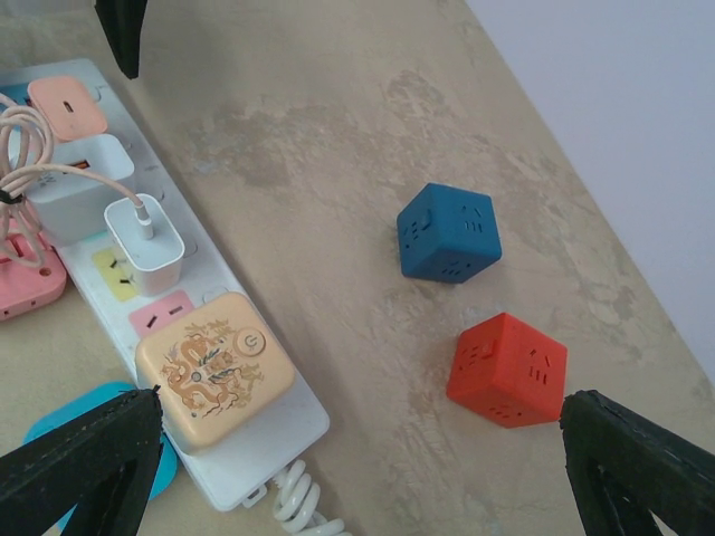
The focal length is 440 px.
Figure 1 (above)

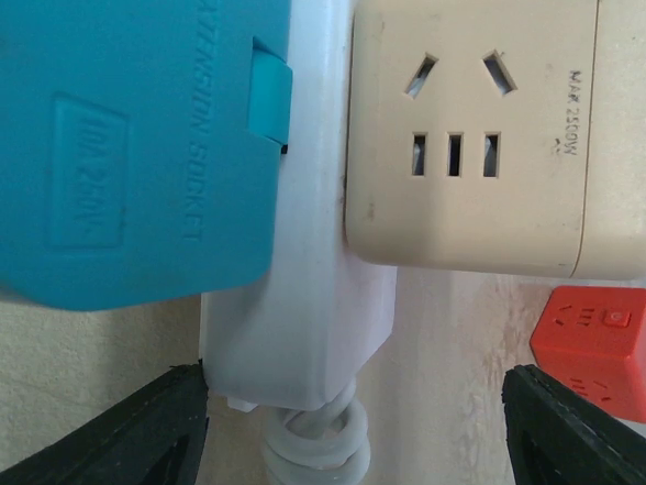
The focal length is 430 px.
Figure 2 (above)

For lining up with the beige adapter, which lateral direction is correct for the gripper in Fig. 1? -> Left
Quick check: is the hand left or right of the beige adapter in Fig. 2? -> Left
